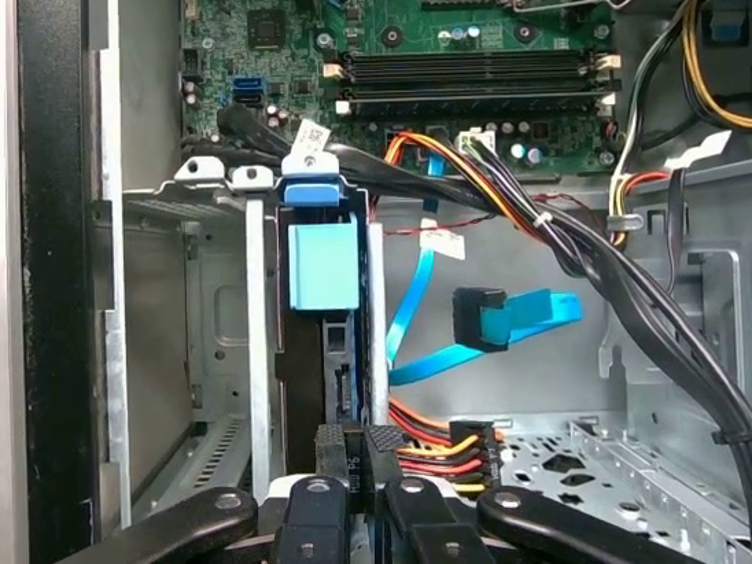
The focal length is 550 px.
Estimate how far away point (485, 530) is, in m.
0.10
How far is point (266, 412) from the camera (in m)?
0.17
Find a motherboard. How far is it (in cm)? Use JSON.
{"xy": [365, 21], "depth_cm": 30.8}
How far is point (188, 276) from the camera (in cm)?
32.0
